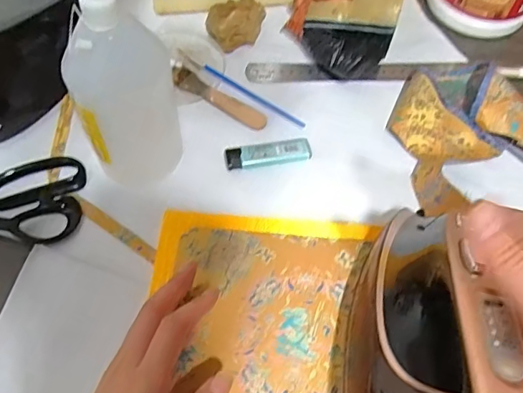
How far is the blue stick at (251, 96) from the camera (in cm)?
48.8
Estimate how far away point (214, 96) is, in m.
0.472
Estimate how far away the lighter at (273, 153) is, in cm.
45.1
